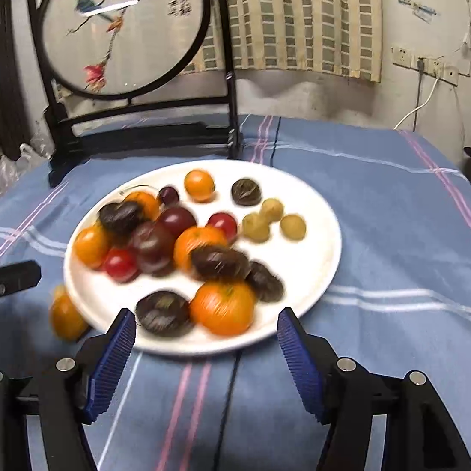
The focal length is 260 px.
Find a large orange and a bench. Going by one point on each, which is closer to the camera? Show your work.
Large orange: pixel (223, 308), depth ≈ 16.2 cm
Bench: pixel (399, 253), depth ≈ 22.0 cm
Comparison: 16.2 < 22.0
Closer: large orange
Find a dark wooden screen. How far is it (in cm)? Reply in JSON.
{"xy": [125, 26], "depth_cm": 28.9}
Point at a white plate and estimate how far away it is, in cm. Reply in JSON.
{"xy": [309, 228], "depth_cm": 24.1}
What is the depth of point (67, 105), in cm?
110.4
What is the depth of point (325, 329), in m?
0.179
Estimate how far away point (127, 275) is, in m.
0.218
